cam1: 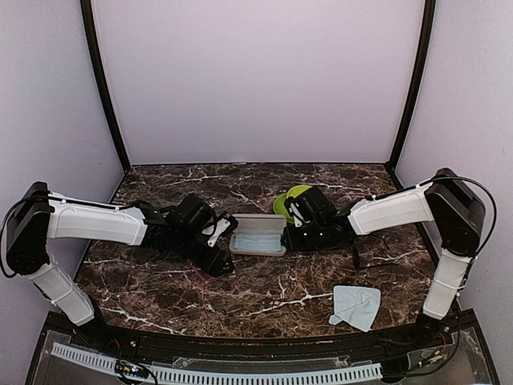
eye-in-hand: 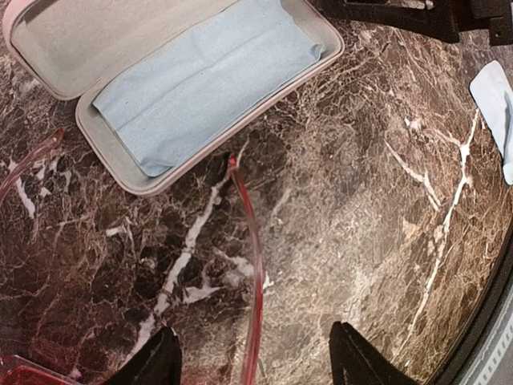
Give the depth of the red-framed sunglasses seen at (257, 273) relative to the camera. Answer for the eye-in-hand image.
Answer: 14.6 centimeters.
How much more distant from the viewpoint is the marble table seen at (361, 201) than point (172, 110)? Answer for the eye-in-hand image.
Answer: 2.3 centimeters.
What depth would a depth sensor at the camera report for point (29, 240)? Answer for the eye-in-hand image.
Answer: 12.1 centimeters.
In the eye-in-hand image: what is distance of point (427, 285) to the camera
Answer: 16.9 centimeters.
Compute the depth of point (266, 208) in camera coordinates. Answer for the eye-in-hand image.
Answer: 15.0 centimeters.
